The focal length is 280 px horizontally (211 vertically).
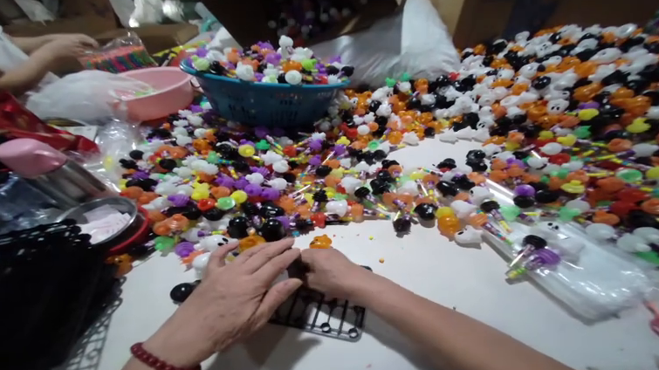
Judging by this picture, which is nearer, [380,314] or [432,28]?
[380,314]

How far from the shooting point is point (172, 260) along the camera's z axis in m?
0.490

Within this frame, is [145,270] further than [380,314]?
Yes

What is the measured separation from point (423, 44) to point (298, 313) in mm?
905

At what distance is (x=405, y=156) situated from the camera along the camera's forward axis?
0.654 meters

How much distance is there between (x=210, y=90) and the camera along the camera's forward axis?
0.608m

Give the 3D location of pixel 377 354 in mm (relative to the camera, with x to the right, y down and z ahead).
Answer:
(60, 282, 342)

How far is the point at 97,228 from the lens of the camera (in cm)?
51.0

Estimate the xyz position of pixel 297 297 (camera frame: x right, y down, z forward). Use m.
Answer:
(-0.047, 0.222, 0.410)

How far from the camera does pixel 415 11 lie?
0.803m

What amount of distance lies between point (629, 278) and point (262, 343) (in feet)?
1.698

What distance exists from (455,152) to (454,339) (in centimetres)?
52.3

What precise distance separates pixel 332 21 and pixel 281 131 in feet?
2.155

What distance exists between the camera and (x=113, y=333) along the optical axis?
39.0 centimetres

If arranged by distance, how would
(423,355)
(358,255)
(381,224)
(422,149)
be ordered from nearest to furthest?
(423,355)
(358,255)
(381,224)
(422,149)

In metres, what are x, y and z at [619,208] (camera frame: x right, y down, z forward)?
(0.480, 0.051, 0.444)

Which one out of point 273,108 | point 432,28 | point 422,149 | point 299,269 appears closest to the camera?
point 299,269

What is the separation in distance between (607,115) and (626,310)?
18.91 inches

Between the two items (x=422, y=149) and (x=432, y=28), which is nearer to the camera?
(x=422, y=149)

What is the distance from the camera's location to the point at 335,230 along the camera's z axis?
50.7 cm

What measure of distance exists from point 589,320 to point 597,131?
482 mm

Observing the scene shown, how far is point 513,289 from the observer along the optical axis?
398mm

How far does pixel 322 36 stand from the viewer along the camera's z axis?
0.959 metres
